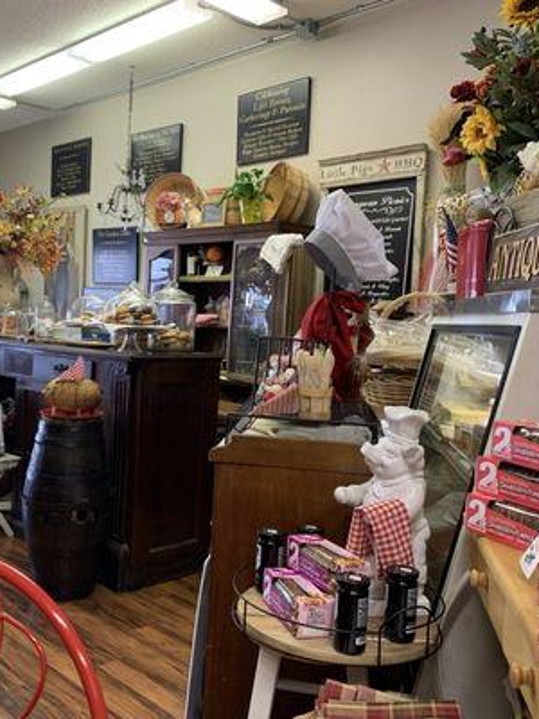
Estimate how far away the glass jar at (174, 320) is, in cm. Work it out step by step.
Opposite edges: (172, 283), (180, 350)
Actual size ~ 38.1 cm
Apparent size = sqrt((180 - 172)**2 + (350 - 283)**2) = 67 px
Focal length ~ 680 px
Depth = focal length * actual size / apparent size = 680 * 38.1 / 67 = 386.7 cm
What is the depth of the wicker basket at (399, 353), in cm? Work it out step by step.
Opposite edges: (425, 291), (376, 415)
Actual size ~ 41.4 cm
Apparent size = sqrt((425 - 376)**2 + (415 - 291)**2) = 133 px
Depth = focal length * actual size / apparent size = 680 * 41.4 / 133 = 211.7 cm
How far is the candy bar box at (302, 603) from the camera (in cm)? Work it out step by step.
Opposite edges: (263, 582), (332, 628)
Actual size ~ 15.9 cm
Apparent size = sqrt((332 - 263)**2 + (628 - 582)**2) = 83 px
Depth = focal length * actual size / apparent size = 680 * 15.9 / 83 = 130.3 cm
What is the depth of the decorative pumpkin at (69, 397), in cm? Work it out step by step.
Opposite edges: (43, 400), (102, 397)
Actual size ~ 26.6 cm
Apparent size = sqrt((102 - 43)**2 + (400 - 397)**2) = 59 px
Depth = focal length * actual size / apparent size = 680 * 26.6 / 59 = 306.6 cm
